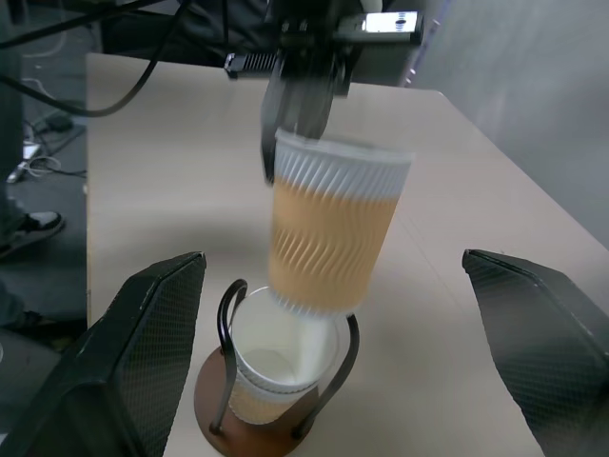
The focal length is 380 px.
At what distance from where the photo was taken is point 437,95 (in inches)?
37.58

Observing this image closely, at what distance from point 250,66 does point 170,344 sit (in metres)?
0.180

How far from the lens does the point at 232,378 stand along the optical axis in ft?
0.708

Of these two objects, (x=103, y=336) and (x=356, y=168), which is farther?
(x=356, y=168)

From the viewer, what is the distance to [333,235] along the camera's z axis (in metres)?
0.171

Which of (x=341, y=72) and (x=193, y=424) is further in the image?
(x=193, y=424)

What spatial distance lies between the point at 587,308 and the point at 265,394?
0.199 metres

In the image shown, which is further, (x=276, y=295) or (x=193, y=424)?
(x=193, y=424)

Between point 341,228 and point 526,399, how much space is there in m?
0.104

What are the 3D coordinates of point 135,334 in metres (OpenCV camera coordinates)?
(-0.028, 0.018, 0.063)

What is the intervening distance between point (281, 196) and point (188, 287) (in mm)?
92

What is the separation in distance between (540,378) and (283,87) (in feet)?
0.580

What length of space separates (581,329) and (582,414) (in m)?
0.014

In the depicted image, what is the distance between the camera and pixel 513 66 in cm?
92.2

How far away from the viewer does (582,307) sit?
67 millimetres

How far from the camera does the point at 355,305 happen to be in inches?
7.76

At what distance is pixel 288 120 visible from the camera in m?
0.196

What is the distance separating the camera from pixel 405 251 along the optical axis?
0.496m

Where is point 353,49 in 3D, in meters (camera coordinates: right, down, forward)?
(0.026, -0.088, 0.183)

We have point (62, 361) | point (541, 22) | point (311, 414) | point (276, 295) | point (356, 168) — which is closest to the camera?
point (62, 361)

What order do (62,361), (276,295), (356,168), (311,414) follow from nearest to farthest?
(62,361) → (356,168) → (276,295) → (311,414)

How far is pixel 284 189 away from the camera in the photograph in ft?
0.567

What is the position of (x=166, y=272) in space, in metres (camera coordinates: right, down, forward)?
(-0.028, 0.009, 0.080)
